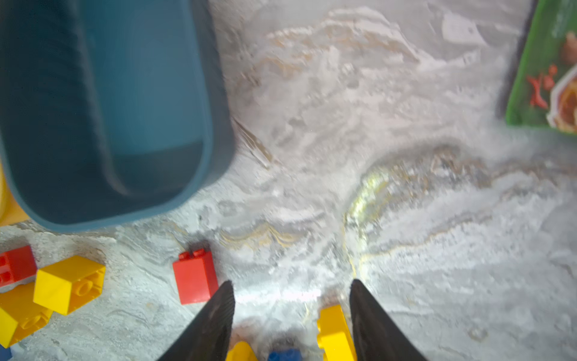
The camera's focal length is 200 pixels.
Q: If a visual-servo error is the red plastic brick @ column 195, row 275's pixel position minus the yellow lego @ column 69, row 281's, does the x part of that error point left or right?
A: right
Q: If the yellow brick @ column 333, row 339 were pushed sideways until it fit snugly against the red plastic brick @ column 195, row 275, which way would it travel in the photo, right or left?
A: left
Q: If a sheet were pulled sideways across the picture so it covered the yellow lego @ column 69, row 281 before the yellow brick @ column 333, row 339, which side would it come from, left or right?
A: left
